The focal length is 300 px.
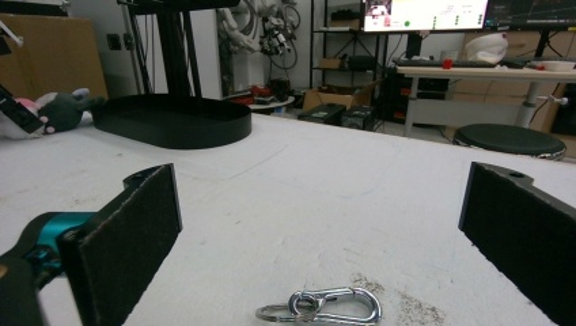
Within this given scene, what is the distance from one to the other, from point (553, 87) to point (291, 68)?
2530 millimetres

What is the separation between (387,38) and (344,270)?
10.418 ft

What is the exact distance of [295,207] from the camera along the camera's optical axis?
25.1 cm

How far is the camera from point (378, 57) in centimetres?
290.4

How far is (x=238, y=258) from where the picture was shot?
0.193 meters

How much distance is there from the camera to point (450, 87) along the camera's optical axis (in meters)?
2.288

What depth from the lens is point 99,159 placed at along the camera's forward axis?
1.148ft

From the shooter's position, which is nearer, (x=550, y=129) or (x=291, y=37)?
(x=550, y=129)

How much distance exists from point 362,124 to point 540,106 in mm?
1166

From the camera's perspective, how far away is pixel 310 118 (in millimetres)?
1686

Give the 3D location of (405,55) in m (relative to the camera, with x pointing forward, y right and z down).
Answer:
(1.701, 0.680, -0.622)

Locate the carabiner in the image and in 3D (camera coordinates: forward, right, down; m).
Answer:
[326, 307], at (0.158, 0.021, 0.078)

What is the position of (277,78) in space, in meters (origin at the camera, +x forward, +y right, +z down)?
(3.706, -0.125, -1.059)

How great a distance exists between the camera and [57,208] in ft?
0.824

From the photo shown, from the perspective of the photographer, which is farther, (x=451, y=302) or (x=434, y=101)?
(x=434, y=101)

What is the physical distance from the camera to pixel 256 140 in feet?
1.351

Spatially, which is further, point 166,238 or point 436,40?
point 436,40

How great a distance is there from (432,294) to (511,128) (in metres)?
1.206
